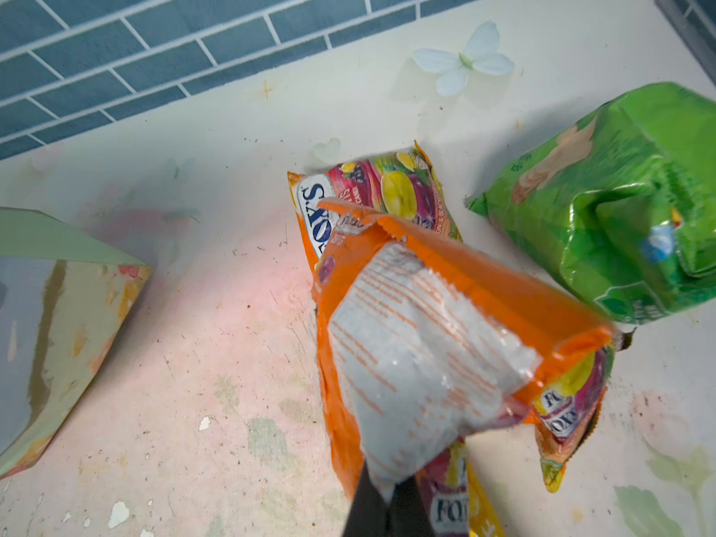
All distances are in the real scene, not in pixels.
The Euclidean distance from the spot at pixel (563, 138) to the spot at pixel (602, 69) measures 7.8 in.
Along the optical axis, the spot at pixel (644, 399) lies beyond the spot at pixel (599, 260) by 1.9 in.
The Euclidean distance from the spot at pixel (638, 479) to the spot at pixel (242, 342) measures 13.4 in.
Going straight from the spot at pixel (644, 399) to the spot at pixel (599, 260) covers 5.3 in.
